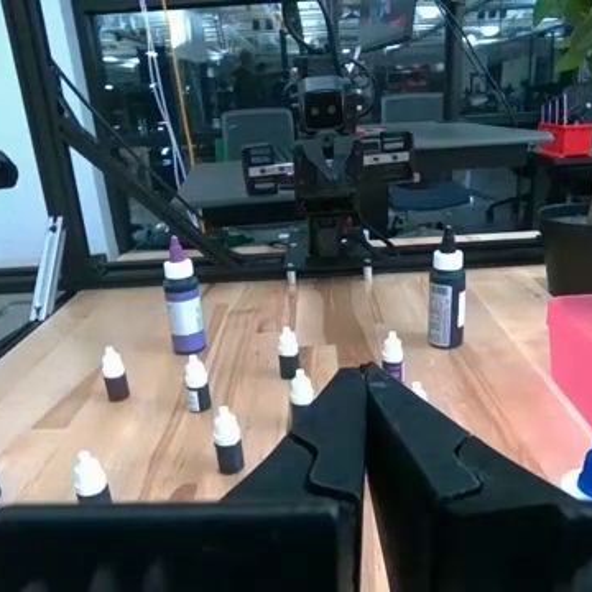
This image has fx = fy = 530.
Q1. Left or right: where is the white cap @ (89, 477) relative to the jaws?
A1. left

Q2. tcp to the white cap @ (89, 477) along the approach axis, how far
A2. 16.6 cm

Q3. What's the image-vertical offset of the white cap @ (89, 477) from the gripper's line in the wrist camera?
A3. 16.0 cm down

